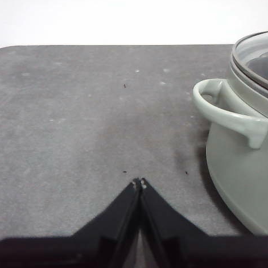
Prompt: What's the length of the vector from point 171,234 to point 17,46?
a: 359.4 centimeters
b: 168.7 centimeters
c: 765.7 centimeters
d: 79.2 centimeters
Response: d

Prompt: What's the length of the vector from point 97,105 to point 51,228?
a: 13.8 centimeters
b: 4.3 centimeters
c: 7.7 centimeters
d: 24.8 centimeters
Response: d

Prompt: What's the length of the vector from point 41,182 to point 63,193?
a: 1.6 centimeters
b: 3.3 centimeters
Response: b

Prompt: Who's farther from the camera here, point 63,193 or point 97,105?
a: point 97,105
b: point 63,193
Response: a

